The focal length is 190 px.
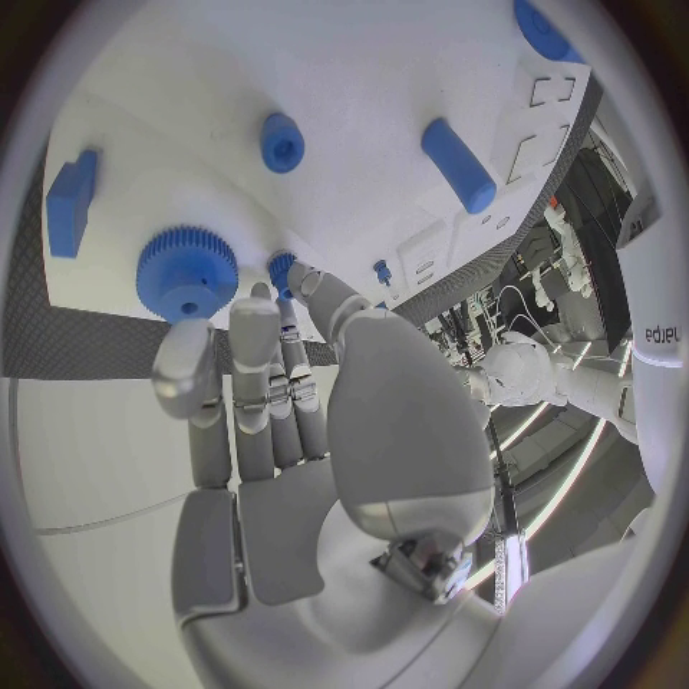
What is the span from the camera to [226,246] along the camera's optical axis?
0.311ft

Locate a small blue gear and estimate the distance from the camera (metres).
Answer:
(283,266), 0.122 metres

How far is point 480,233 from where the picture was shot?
19.5 centimetres

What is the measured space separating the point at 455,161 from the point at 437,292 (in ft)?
1.176

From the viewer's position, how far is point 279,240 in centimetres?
11.5

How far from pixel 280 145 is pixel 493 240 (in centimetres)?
32.3

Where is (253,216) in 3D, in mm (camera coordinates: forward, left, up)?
(91, 46, 56)

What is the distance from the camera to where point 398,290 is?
0.277m

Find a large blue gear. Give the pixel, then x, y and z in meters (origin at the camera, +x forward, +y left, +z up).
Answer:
(187, 269), at (0.080, 0.079, 0.031)

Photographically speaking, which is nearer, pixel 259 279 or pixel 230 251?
pixel 230 251

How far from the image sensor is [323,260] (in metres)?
0.152

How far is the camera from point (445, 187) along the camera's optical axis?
0.122 meters

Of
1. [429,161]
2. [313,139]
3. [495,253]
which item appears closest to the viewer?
[313,139]

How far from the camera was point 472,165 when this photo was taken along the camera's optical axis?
0.058 meters

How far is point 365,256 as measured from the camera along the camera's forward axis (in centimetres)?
17.1

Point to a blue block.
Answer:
(69, 203)

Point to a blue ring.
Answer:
(283,142)

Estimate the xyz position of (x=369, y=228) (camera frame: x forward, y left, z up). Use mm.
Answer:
(128, -22, 66)

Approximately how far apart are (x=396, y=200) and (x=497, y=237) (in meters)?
0.244

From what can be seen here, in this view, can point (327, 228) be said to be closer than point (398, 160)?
No

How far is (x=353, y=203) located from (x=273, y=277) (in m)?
0.065
